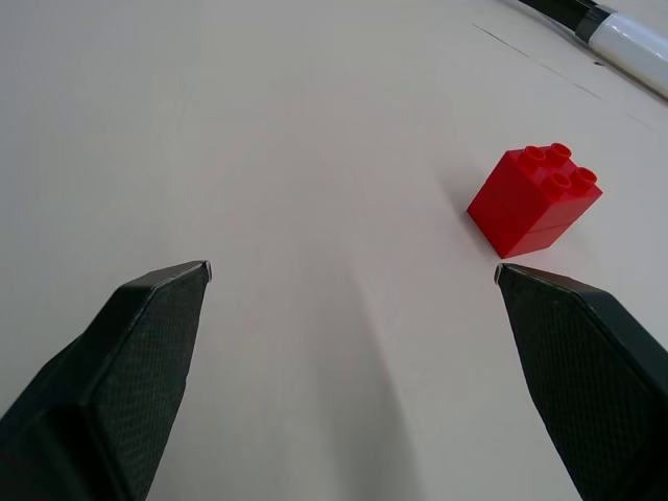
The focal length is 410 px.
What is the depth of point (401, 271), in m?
0.16
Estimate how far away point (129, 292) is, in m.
0.07
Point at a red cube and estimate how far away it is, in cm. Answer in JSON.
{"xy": [535, 200], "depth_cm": 16.6}
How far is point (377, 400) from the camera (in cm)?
12.8
